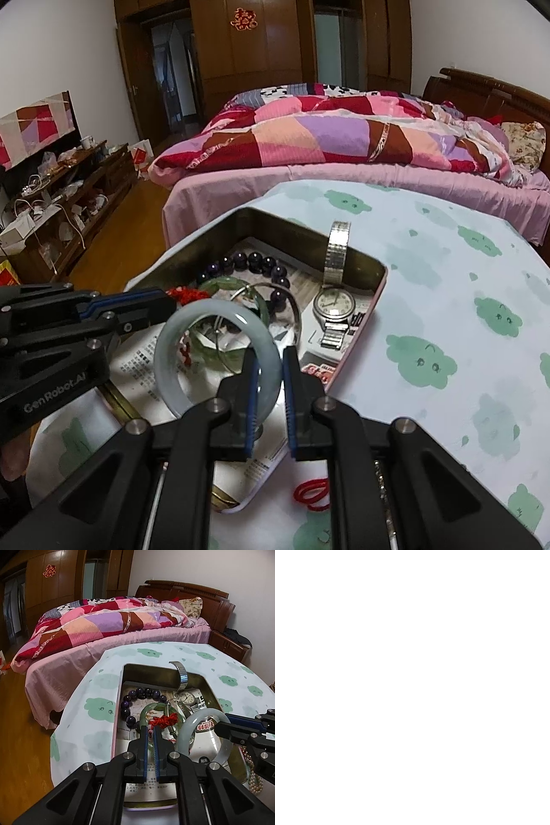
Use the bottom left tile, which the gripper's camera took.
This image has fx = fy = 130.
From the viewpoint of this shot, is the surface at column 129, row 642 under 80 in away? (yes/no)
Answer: Yes
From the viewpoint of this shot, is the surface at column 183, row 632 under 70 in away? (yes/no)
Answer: Yes
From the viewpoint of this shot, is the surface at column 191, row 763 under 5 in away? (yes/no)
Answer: Yes
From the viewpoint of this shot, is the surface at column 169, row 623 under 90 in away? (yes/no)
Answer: Yes
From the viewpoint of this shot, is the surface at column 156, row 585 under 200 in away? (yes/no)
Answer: Yes
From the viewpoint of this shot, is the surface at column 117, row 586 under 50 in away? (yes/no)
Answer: No
